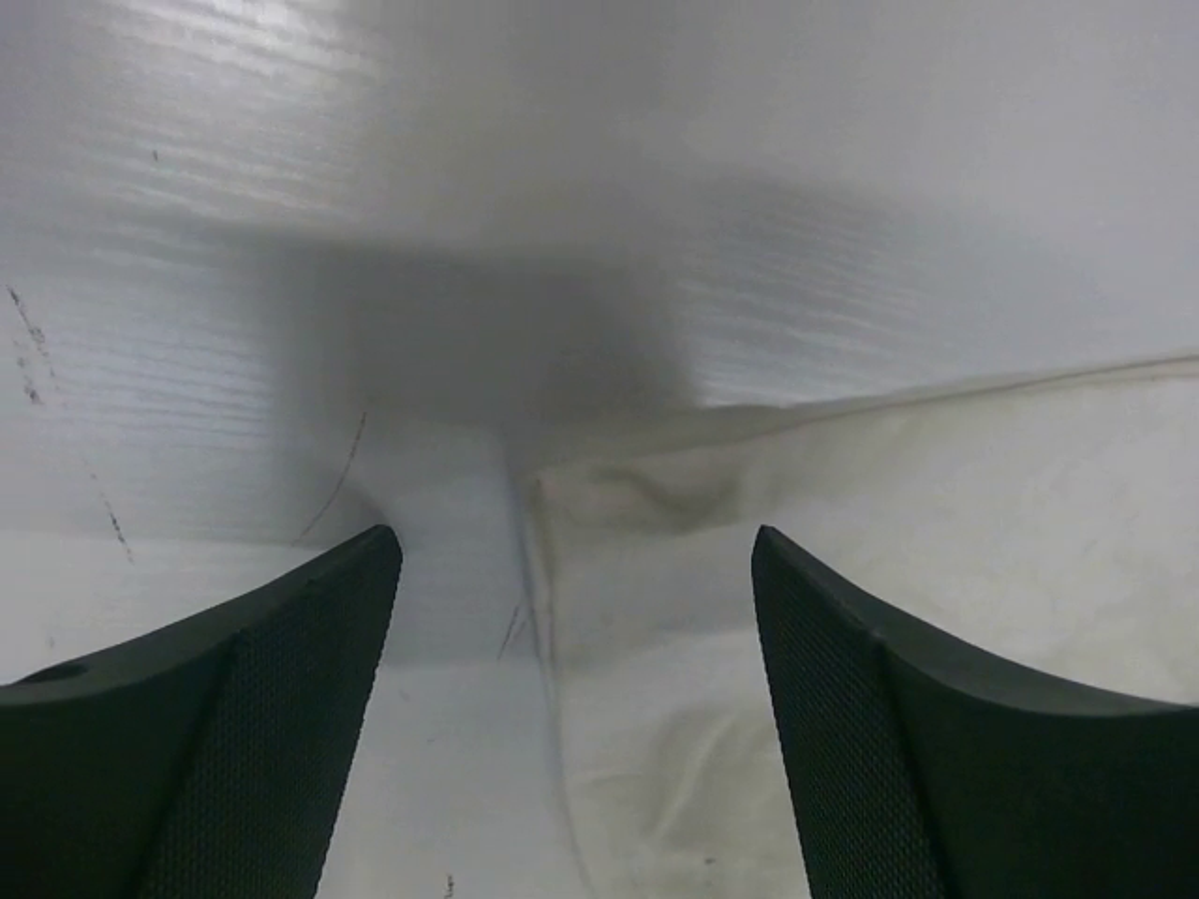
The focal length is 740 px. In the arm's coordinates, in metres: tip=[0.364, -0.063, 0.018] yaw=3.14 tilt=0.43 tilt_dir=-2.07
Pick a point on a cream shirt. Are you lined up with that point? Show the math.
Cream shirt: pixel (843, 544)
Spot straight below the gripper: (563, 516)
Offset right in the image ≈ 0.067 m
Offset up in the image ≈ -0.017 m
Image right, in the arm's axes = (cos(yaw), sin(yaw)) = (cos(3.14), sin(3.14)) = (-1.000, 0.002)
Image up, in the arm's axes = (-sin(yaw), cos(yaw)) = (-0.002, -1.000)
Move = offset right × image right + offset up × image up = 0.067 × (-1.000, 0.002) + (-0.017) × (-0.002, -1.000) = (-0.067, 0.017) m
Goal = tip + move = (0.364, -0.063) + (-0.067, 0.017) = (0.297, -0.046) m
Length of the move = √((-0.067)² + 0.017²) = 0.069 m
Lined up (within 0.02 m)? 0.069 ≥ 0.02, so no
